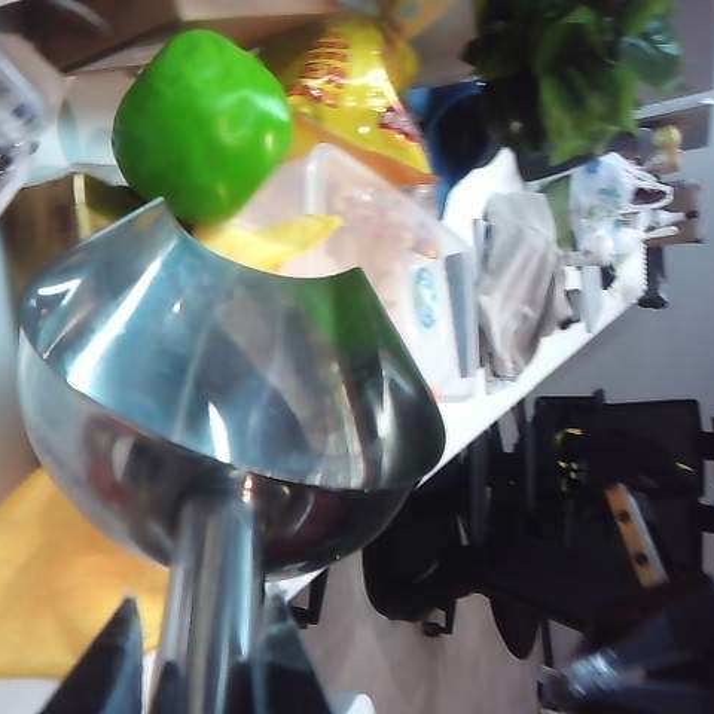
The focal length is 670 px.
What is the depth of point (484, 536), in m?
1.294
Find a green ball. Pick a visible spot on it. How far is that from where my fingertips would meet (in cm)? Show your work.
Where the fingertips would meet: pixel (203, 629), depth ≈ 9.5 cm
Green ball: pixel (201, 121), depth ≈ 27.9 cm
Ahead = object depth - fingertip depth = 27.9 - 9.5 = 18.4 cm
Right of the fingertips ≈ -1.9 cm
Down from the fingertips ≈ -13.6 cm
Total distance = √(ahead² + right² + down²) = √(18.4² + (-1.9)² + (-13.6)²) = 23.0 cm
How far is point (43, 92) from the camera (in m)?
0.325
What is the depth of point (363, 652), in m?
2.276
